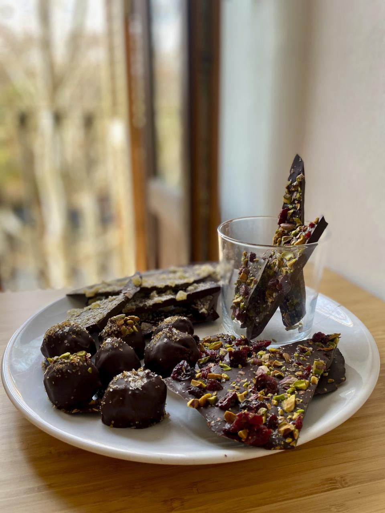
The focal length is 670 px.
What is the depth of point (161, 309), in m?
0.457
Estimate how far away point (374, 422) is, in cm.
35.6
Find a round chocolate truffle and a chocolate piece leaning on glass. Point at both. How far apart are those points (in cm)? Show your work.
Round chocolate truffle: pixel (134, 399), depth ≈ 32.8 cm
Chocolate piece leaning on glass: pixel (256, 387), depth ≈ 34.3 cm
Difference across the image ≈ 6.1 cm
Depth difference = 34.3 − 32.8 = 1.5 cm
Total distance = √(difference across the image² + depth difference²) = √(6.1² + 1.5²) = 6.3 cm
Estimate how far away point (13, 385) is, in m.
0.361
